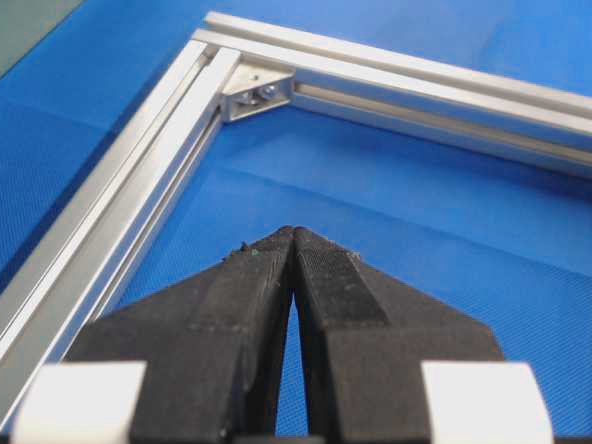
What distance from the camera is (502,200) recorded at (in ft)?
1.018

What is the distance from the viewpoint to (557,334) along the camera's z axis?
0.264 meters

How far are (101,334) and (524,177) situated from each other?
284 mm

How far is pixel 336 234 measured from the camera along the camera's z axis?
29.0 cm

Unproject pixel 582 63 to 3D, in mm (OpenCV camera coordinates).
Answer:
(174, -97, 388)

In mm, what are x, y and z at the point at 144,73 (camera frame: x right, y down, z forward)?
(-85, -83, 355)

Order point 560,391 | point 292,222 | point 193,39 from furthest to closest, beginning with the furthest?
point 193,39
point 292,222
point 560,391

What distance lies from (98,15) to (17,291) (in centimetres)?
22.2

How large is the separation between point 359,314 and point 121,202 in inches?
7.81

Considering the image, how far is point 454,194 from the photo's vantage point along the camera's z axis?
1.019ft

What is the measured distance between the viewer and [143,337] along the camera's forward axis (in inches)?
2.91

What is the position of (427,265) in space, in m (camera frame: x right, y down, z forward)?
(0.058, 0.019, 0.282)

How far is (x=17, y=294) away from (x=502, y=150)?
9.22 inches

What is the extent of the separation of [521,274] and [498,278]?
11 mm

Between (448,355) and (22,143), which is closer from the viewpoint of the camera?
(448,355)

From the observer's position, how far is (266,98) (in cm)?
33.1

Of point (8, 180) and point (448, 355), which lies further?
point (8, 180)

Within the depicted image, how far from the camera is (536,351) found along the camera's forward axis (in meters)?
0.258

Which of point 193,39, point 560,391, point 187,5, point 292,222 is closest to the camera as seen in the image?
point 560,391

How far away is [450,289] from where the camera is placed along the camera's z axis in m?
0.275

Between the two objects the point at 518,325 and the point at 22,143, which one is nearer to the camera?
the point at 518,325

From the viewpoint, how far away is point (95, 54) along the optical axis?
0.363 m

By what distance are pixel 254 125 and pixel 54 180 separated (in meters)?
0.103
